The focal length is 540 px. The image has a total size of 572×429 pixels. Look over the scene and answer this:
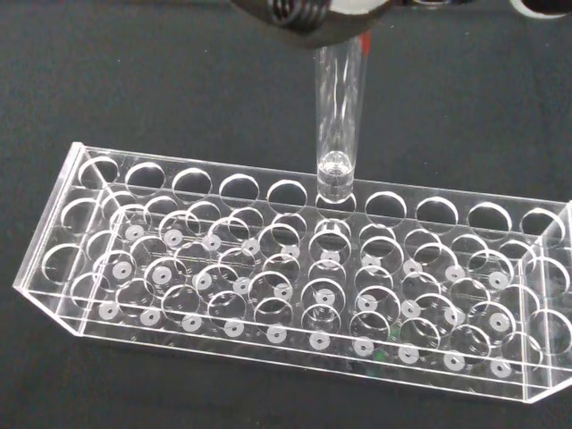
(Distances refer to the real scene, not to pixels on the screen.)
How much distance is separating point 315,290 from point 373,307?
3.3 cm

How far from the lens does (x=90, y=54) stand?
1.330 ft

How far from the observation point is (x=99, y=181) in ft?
0.95

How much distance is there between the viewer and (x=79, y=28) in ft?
1.37

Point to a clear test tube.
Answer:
[338,115]

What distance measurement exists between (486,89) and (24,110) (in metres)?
0.32

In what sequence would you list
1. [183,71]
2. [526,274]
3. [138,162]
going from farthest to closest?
[183,71]
[526,274]
[138,162]

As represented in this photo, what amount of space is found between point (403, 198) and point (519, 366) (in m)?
0.11

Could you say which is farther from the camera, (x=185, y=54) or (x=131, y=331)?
(x=185, y=54)

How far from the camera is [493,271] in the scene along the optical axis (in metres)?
0.31

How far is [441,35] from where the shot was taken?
0.41 m

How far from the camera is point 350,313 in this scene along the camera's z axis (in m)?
0.31

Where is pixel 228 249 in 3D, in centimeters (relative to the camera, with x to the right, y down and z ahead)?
(-3.6, 2.0, 32.4)

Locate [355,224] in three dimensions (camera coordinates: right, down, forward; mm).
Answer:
(38, 5, 313)

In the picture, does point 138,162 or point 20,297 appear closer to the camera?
point 138,162

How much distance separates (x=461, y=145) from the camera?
362 mm

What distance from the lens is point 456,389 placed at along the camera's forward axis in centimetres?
28.9

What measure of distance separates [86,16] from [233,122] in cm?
15.5
